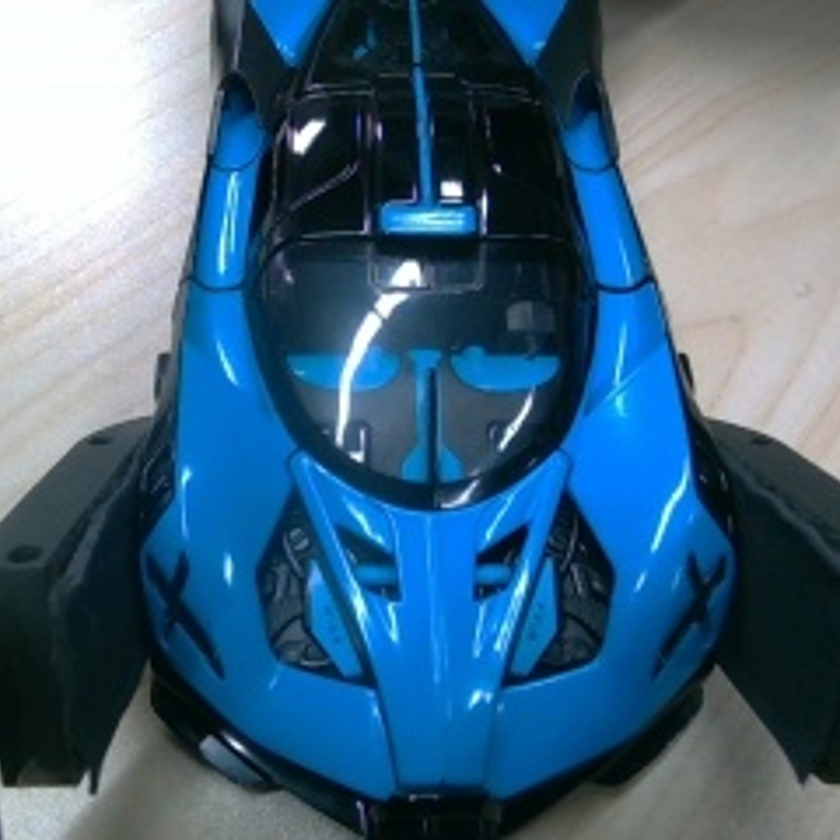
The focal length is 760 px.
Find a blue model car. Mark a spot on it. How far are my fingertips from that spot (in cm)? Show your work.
Where the fingertips would meet: at (411, 470), depth ≈ 11.4 cm
Blue model car: at (435, 551), depth ≈ 7.2 cm
Ahead = object depth − fingertip depth = 7.2 − 11.4 = -4.2 cm
Right of the fingertips ≈ -0.1 cm
Down from the fingertips ≈ 0.5 cm
Straight-line distance = √(ahead² + right² + down²) = √((-4.2)² + (-0.1)² + 0.5²) = 4.2 cm
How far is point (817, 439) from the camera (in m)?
0.12
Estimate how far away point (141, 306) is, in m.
0.13
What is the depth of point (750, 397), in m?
0.12
